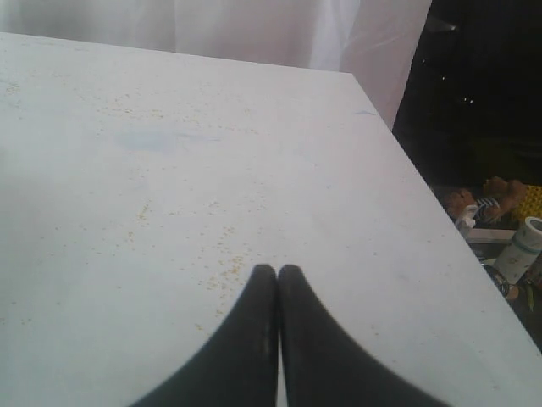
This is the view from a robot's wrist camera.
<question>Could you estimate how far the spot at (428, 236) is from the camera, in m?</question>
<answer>approx. 0.41 m</answer>
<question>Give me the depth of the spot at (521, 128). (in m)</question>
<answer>approx. 2.58 m</answer>
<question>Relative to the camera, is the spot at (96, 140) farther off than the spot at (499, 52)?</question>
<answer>no</answer>
